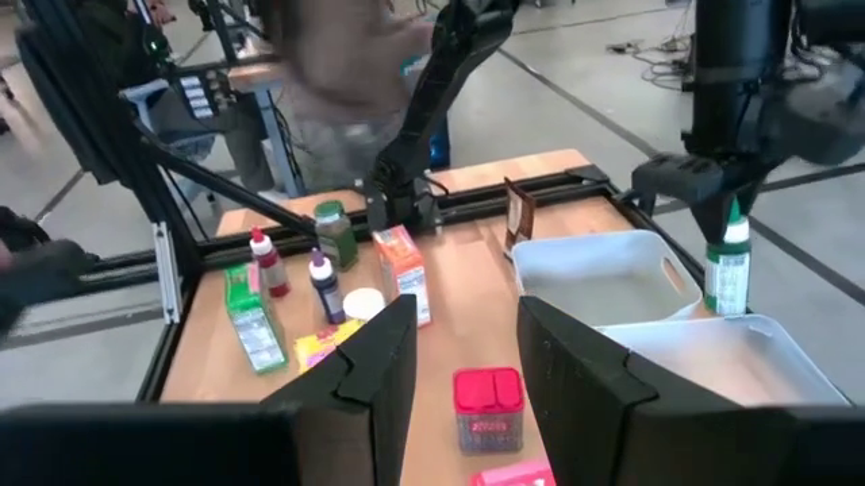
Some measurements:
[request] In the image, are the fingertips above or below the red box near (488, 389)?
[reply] The fingertips appear above the red box near (488, 389) in the image.
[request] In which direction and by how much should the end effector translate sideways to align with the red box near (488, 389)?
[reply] For the red box near (488, 389): 4.4 centimeters to the right.
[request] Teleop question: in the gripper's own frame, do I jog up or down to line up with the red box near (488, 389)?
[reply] To aim directly at the red box near (488, 389), the end effector must shift, in its own frame, down.
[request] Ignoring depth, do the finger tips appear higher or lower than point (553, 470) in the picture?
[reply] The finger tips are higher in the picture.
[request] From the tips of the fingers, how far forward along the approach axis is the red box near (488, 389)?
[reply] 24.3 centimeters from the fingertips.
